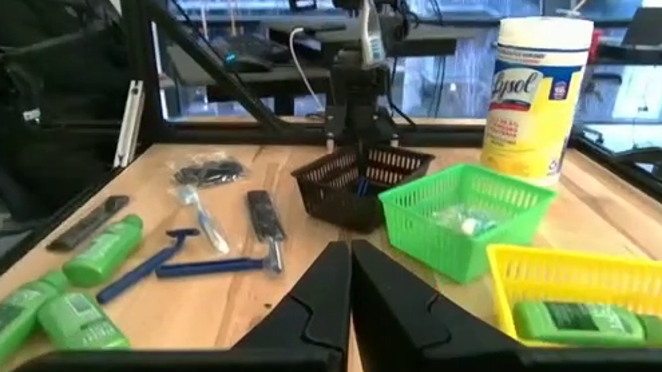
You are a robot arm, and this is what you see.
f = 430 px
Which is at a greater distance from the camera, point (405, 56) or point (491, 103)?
point (405, 56)
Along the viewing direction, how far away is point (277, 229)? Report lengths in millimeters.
approx. 467 millimetres
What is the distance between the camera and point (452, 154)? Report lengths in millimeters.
approx. 711 millimetres
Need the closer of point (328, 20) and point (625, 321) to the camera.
point (625, 321)
